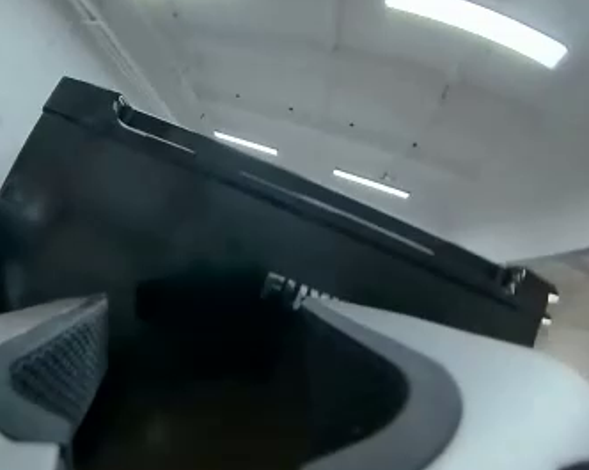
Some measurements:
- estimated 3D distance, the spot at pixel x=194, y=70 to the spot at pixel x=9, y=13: 3.279 m.
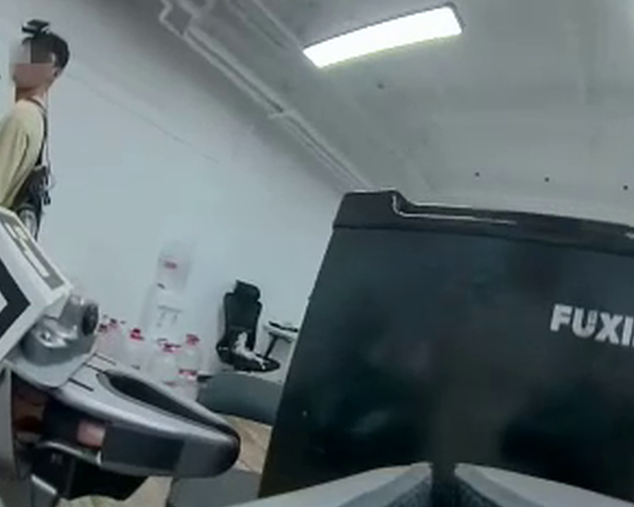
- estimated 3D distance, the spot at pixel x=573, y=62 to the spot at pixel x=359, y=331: 3.425 m.
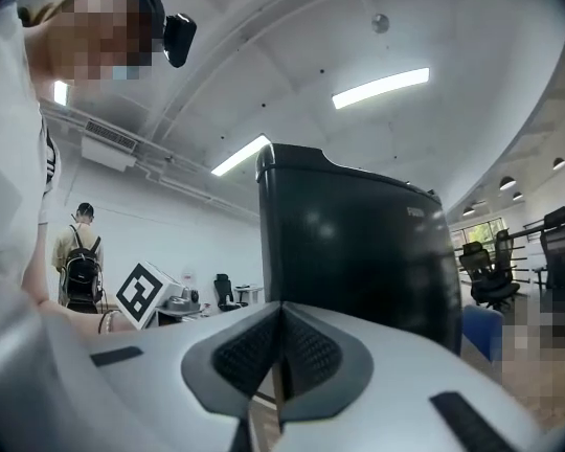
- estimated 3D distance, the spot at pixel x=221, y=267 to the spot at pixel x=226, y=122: 3.193 m.
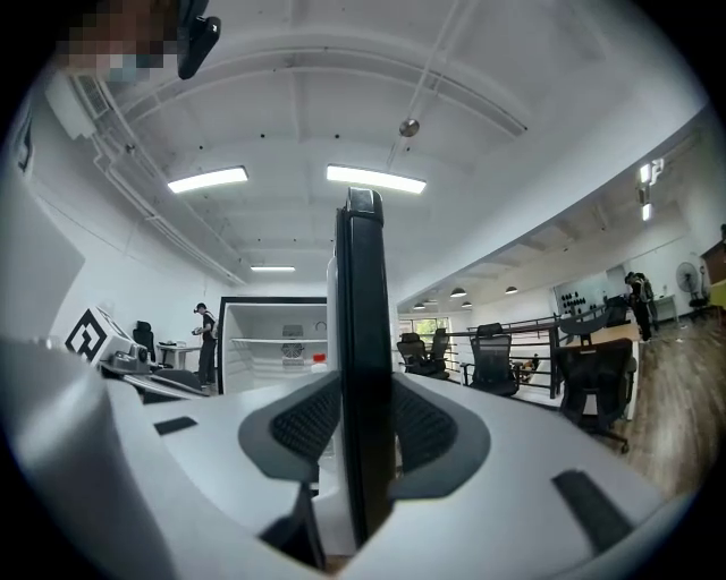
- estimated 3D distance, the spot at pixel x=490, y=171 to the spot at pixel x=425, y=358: 3.409 m.
